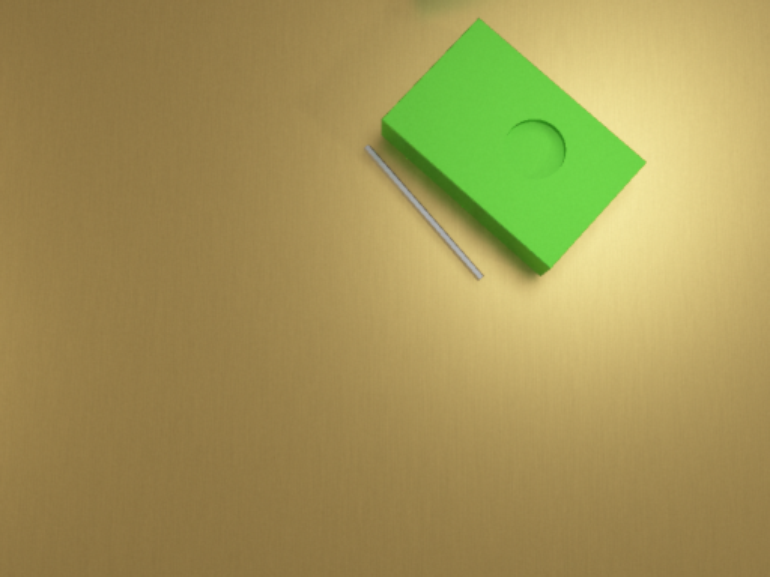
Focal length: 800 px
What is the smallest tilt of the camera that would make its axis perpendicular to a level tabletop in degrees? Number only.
7
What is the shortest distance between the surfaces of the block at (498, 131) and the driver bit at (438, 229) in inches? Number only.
0.3
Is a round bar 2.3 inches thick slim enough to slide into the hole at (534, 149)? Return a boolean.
False
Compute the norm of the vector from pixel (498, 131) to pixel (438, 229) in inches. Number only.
2.1
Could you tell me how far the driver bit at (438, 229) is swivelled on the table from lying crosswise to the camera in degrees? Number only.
50
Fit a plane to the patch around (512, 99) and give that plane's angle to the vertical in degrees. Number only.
90
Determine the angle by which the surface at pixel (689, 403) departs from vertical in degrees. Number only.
90
